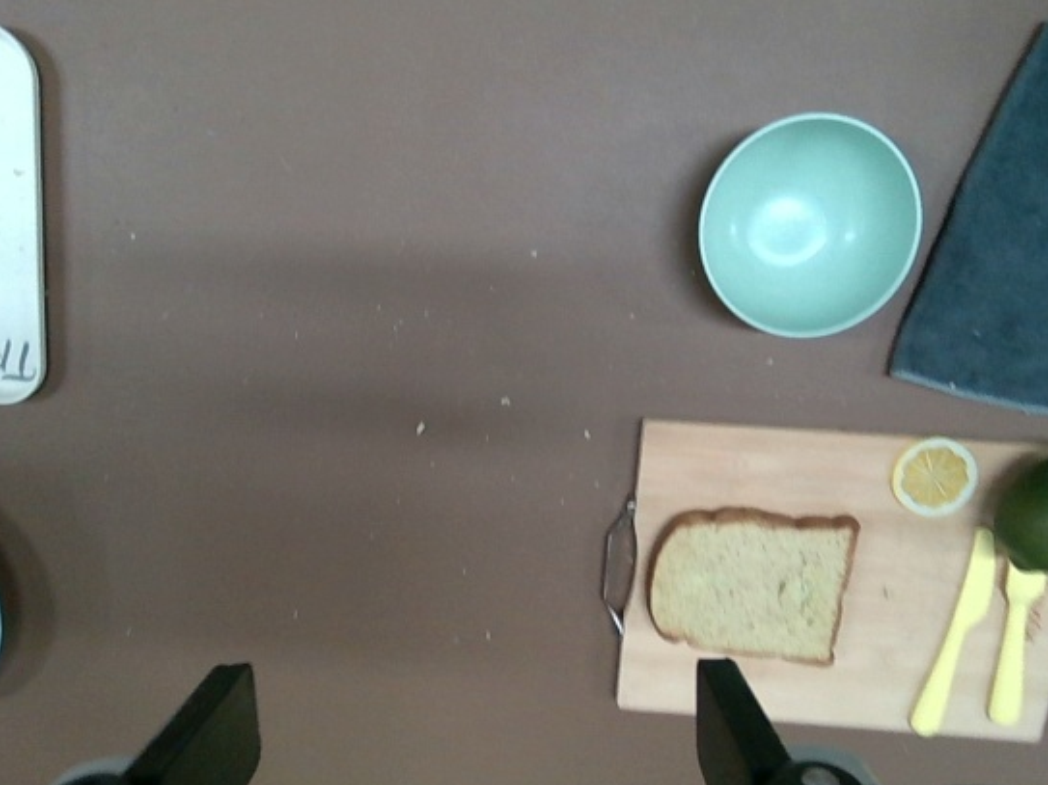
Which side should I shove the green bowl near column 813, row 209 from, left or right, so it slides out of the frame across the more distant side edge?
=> Right.
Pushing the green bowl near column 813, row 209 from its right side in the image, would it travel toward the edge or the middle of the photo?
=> The middle.
